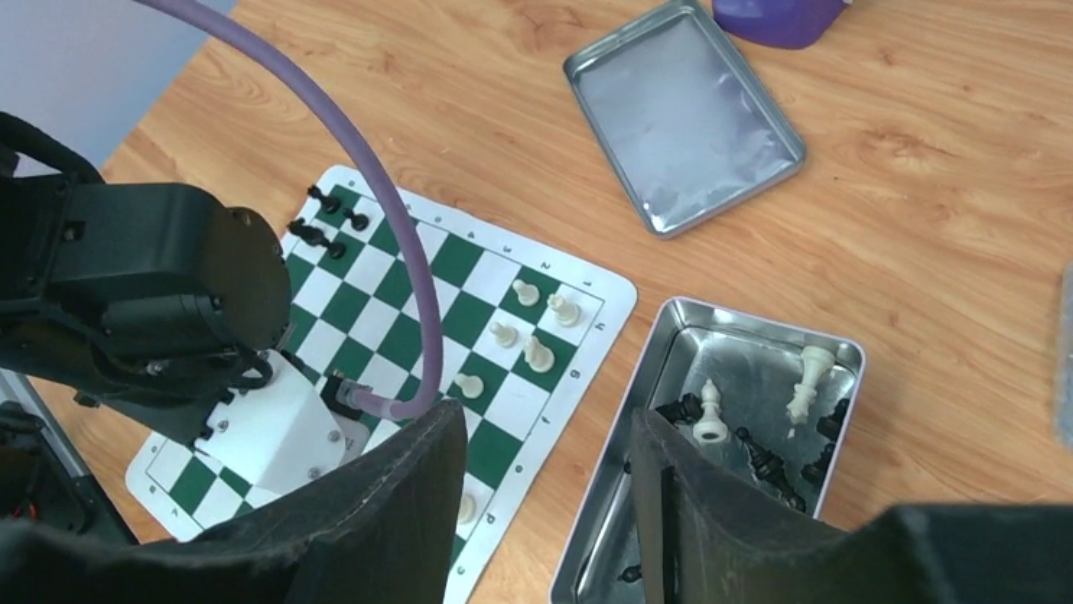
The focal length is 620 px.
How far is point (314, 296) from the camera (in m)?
0.525
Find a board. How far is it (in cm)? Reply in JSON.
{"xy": [353, 335], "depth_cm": 49.6}
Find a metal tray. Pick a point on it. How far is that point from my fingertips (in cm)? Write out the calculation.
Where the fingertips would meet: pixel (545, 418), depth: about 14.9 cm
Metal tray: pixel (696, 136), depth: about 45.3 cm
Ahead = object depth - fingertip depth = 45.3 - 14.9 = 30.4 cm
Right of the fingertips: about 9.9 cm
Down from the fingertips: about -16.9 cm
Distance = sqrt(ahead^2 + right^2 + down^2) = sqrt(30.4^2 + 9.9^2 + (-16.9)^2) = 36.2 cm
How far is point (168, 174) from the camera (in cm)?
65.9
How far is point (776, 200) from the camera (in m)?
0.418
